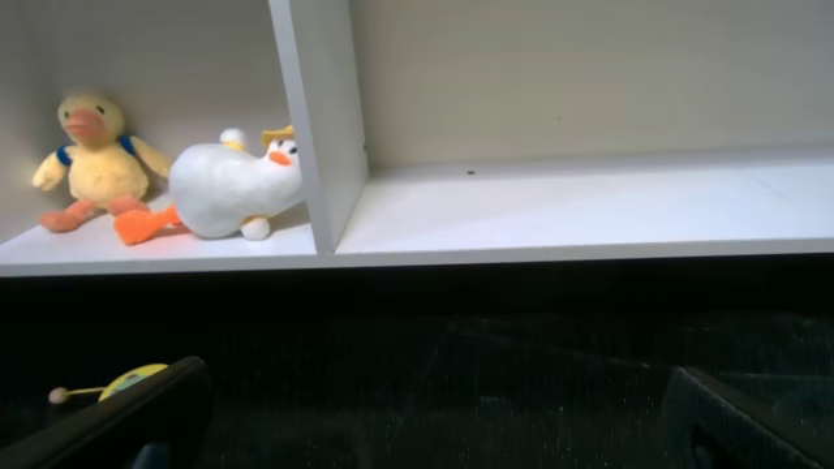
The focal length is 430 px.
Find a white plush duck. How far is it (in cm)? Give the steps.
Position in the image: (232, 188)
Edge pixels: (205, 145), (209, 236)
Size in the image = sqrt((209 - 205)^2 + (236 - 145)^2) = 91 px
Real size ≈ 7.3 cm
Distance from the camera = focal length * real size / size in the image = 430 * 7.3 / 91 = 34.5 cm
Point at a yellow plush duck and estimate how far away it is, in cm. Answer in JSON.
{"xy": [108, 177], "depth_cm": 40.8}
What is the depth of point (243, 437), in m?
0.289
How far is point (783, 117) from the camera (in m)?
0.460
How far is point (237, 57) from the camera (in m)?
0.425
